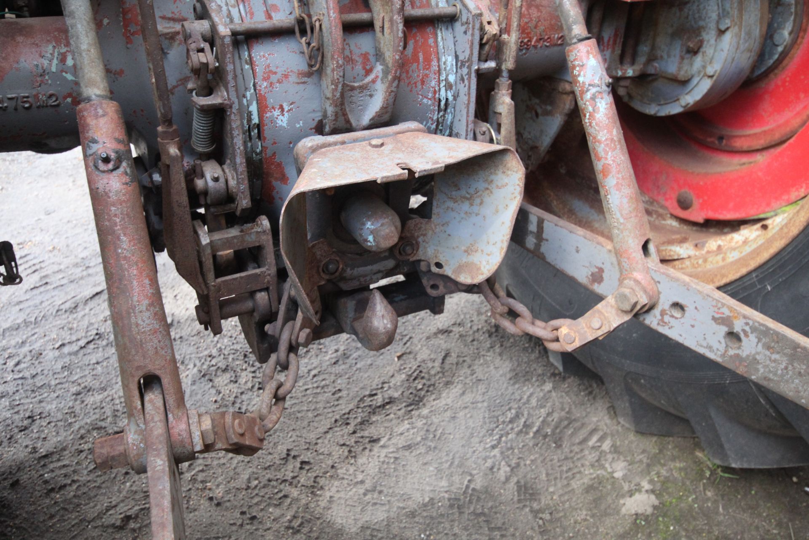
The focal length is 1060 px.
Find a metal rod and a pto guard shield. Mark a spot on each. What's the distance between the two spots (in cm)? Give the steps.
Metal rod: pixel (129, 274), depth ≈ 99.8 cm
Pto guard shield: pixel (455, 203), depth ≈ 119.5 cm
Offset in the image plane ≈ 32.8 cm
Depth offset = 119.5 - 99.8 = 19.7 cm
Distance = √(offset in the image plane² + depth offset²) = √(32.8² + 19.7²) = 38.3 cm
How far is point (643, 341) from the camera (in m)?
1.406
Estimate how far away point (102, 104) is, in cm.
101.8
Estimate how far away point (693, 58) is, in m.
1.376
